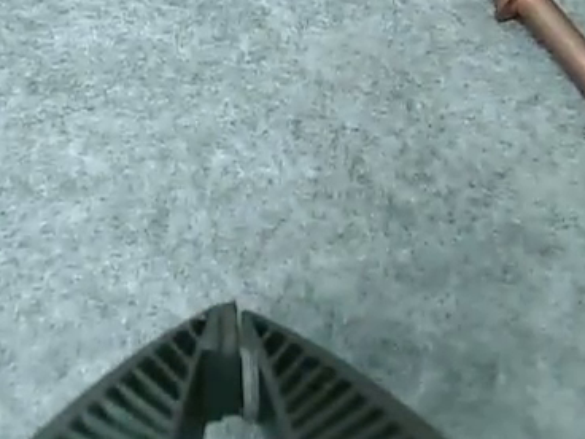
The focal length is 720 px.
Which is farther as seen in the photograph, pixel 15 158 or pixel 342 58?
pixel 342 58

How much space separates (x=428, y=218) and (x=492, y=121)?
3.9 cm

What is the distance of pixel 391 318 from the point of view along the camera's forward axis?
0.588 feet

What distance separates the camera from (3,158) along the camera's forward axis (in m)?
0.189

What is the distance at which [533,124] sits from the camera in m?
0.209

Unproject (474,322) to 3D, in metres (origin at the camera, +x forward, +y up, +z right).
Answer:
(0.181, -0.026, 0.045)

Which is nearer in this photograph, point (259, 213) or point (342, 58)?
point (259, 213)

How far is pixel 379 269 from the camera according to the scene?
0.605 ft

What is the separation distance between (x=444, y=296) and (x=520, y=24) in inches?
3.81

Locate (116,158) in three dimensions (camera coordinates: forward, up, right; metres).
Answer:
(0.192, 0.016, -0.047)

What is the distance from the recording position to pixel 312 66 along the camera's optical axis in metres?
0.211

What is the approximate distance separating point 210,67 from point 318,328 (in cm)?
8.3

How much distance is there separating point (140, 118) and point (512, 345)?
0.115 meters

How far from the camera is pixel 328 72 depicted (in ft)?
0.691

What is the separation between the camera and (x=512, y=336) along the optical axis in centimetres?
18.0

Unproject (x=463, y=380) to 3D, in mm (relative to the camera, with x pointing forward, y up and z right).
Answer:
(174, -39, 41)

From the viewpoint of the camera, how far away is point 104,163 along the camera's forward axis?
0.191 metres

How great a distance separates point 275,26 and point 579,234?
0.347 ft

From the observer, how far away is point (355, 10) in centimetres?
22.2

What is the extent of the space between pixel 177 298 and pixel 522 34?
0.135m
